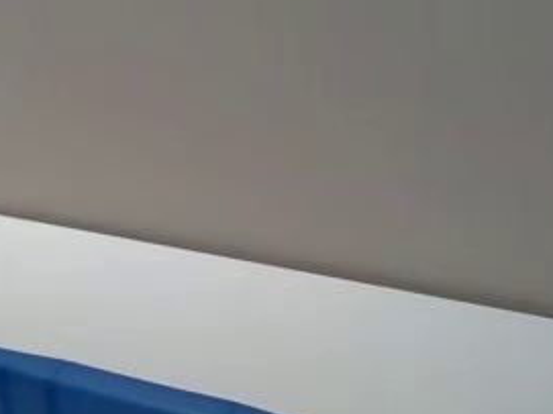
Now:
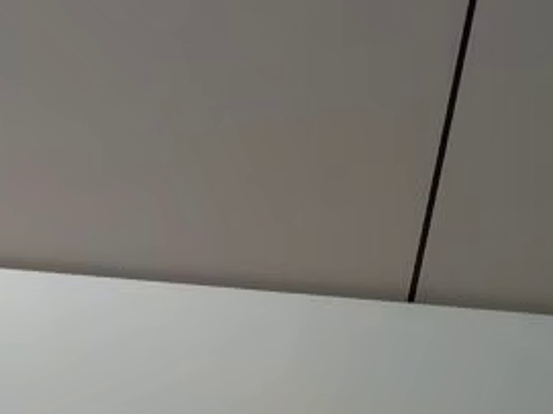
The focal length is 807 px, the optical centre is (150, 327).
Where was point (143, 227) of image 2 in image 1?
[502, 247]
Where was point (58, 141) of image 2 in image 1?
[419, 145]
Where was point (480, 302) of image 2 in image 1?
out of view
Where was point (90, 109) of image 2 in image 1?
[466, 112]
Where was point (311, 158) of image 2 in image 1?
out of view
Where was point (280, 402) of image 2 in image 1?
out of view
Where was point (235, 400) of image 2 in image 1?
out of view
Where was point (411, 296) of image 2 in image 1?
out of view
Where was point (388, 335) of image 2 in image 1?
out of view
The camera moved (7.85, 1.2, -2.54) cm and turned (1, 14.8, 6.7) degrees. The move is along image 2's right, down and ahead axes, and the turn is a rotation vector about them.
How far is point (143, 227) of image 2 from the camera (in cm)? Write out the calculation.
Same point in image 1: (502, 247)
Lens distortion: small
With the camera's turn undone = (502, 247) rotated by (-1, -14.8, -6.7) degrees = (265, 241)
Parallax in x = 265 - 143 = 122 px
Pixels from centre = 265 - 150 = 115 px
Depth = (focal length * move right - pixels from centre * move ahead) / parallax = (807 * 7.85 - 115 * (-2.54)) / 122 = (6334.95 - (-292.1)) / 122 = 6627.05 / 122 = 54.3 cm
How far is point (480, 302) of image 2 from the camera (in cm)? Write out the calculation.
Same point in image 1: out of view, so can't triangulate
Depth by eye ≈ 52.5 cm
